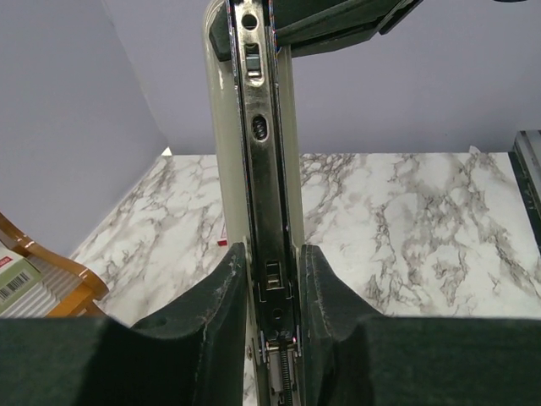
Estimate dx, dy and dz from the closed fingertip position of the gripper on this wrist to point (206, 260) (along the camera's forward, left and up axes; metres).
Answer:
(0.419, 0.100, -0.067)

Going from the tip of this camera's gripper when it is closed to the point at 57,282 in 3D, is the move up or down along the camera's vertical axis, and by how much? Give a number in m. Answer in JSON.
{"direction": "down", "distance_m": 0.053}

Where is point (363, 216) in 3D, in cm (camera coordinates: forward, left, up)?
(56.7, -14.6, -2.2)

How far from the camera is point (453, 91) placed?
626 millimetres

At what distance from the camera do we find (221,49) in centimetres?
14.1

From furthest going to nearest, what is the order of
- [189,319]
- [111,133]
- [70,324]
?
[111,133] > [189,319] > [70,324]

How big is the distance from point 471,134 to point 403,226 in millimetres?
278

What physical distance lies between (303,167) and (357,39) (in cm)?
52.8

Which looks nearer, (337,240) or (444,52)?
(337,240)

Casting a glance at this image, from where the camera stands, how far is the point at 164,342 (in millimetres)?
44

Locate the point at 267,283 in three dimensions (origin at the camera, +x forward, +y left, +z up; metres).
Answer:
(0.130, 0.001, -0.029)

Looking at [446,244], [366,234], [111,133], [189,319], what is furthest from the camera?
[111,133]

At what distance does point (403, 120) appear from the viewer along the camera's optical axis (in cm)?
68.6

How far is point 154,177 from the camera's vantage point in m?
0.794

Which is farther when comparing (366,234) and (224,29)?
(366,234)

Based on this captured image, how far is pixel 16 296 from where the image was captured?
0.354 metres

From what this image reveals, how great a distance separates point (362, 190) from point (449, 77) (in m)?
0.250

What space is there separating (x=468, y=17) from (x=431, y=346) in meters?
0.668

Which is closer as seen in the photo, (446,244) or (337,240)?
(446,244)

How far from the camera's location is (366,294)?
0.458 metres

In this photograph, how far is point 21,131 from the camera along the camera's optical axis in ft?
1.880

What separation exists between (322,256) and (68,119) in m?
0.655

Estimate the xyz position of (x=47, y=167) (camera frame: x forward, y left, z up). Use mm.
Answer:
(613, 357, 58)

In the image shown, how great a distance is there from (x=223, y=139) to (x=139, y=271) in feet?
1.599

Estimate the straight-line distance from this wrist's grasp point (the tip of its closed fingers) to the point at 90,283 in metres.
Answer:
0.259

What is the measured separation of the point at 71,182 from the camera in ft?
2.151

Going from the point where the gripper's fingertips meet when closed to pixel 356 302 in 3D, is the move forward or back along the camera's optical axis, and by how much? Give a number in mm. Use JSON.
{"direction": "back", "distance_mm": 62}
